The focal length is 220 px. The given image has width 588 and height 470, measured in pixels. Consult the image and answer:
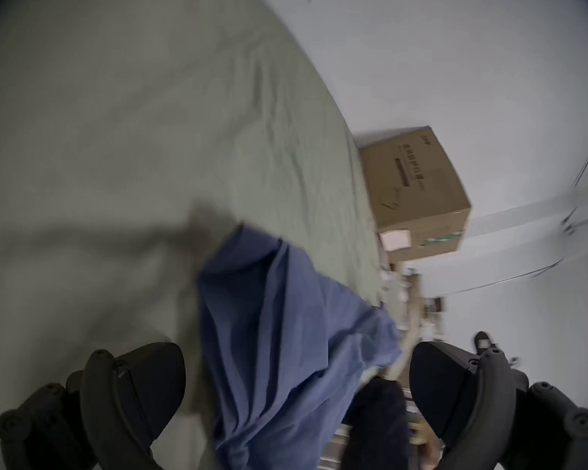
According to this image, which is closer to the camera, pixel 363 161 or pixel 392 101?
pixel 392 101

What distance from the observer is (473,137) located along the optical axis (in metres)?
1.039

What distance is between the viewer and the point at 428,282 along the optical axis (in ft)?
8.978

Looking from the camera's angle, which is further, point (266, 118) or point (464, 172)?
point (464, 172)

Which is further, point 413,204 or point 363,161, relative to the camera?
point 363,161

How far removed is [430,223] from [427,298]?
2.443 meters

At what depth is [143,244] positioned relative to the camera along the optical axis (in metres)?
0.090

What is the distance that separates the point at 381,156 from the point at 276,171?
114.5 cm

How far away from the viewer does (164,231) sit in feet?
0.336

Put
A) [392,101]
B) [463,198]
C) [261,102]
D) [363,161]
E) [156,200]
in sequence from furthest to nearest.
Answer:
[363,161]
[392,101]
[463,198]
[261,102]
[156,200]

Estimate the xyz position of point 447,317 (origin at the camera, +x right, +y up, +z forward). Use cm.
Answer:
(227.0, -119.4, 252.2)

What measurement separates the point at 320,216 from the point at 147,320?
26.5 centimetres

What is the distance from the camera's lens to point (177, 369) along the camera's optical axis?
72mm

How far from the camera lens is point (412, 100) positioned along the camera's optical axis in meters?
0.936

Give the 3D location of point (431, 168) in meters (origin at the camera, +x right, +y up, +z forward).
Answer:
(0.719, 0.361, 0.961)

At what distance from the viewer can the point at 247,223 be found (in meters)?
0.166

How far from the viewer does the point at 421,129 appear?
109.3cm

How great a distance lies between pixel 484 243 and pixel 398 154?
2061 mm

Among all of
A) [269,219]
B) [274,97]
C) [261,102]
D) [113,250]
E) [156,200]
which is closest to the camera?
[113,250]

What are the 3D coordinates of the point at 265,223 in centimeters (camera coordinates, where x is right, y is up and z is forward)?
(-2.5, 1.0, 18.8)

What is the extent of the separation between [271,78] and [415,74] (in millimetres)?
1014

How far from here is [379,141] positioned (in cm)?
121.4

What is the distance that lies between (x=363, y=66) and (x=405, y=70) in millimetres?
222
